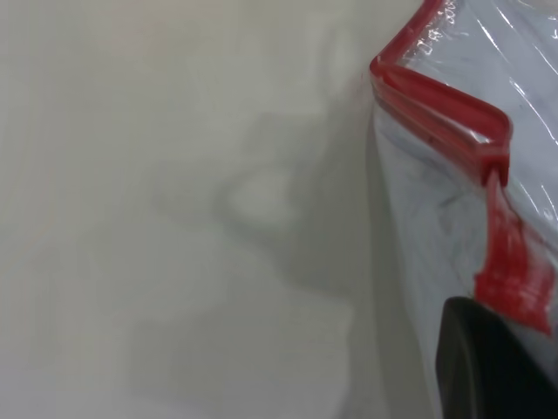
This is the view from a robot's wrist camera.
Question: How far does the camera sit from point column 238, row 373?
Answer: 20.9 cm

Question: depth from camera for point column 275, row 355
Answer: 21.3 cm

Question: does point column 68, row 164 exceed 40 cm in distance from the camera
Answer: no

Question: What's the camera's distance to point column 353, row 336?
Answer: 22.1 cm

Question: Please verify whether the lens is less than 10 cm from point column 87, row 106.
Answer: no

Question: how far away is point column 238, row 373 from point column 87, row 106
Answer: 15.6 cm

